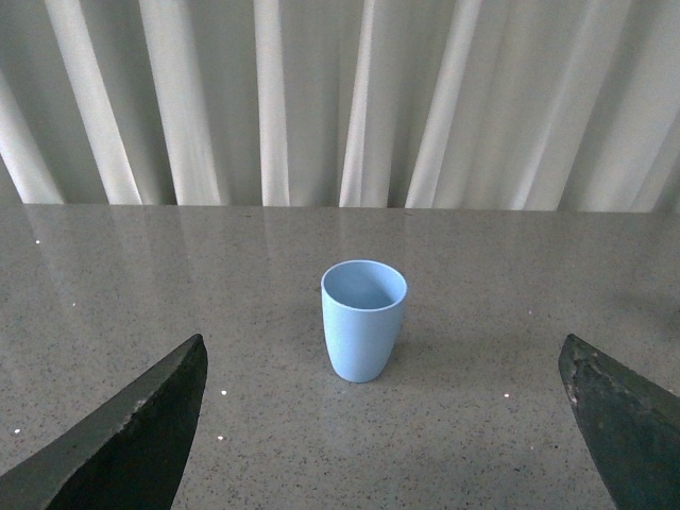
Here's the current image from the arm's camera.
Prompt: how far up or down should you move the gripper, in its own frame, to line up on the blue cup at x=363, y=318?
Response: 15.0 cm down

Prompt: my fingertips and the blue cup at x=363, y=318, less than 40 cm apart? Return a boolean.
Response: True

